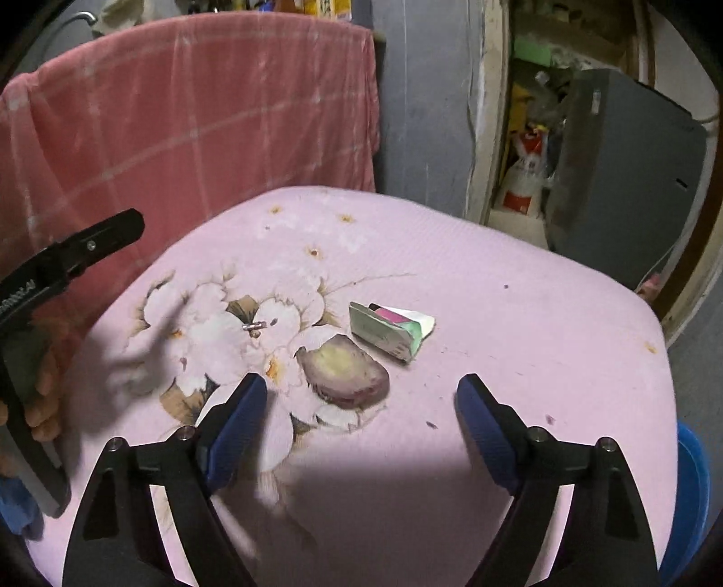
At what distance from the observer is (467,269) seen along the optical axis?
0.19 metres

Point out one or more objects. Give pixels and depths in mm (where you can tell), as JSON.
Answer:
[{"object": "dark grey box", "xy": [633, 181]}, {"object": "small metal scrap", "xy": [254, 325], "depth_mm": 153}, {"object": "pink checked towel", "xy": [190, 122], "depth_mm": 199}, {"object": "pink flowered cushion", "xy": [520, 325], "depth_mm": 147}, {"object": "brownish purple peel", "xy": [346, 370], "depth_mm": 119}]

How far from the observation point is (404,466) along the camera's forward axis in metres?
0.10

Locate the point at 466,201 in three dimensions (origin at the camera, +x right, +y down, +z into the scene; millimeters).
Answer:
(250, -233, 584)

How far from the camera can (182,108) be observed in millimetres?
181

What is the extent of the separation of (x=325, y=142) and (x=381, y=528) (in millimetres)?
463

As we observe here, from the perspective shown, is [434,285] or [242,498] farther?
[434,285]

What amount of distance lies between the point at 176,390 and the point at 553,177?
156.9cm

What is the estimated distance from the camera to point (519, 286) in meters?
0.17

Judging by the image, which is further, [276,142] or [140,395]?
[276,142]

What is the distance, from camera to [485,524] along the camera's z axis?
0.07m

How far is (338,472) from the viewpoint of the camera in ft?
0.30

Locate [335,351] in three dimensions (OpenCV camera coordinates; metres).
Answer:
(-0.011, 0.024, 0.128)

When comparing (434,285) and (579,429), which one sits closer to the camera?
(579,429)

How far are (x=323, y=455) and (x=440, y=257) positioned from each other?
156mm

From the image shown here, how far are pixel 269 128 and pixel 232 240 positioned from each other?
18.5 cm

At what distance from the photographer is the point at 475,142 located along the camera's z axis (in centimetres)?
48.2

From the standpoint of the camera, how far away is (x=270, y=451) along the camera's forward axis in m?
0.10
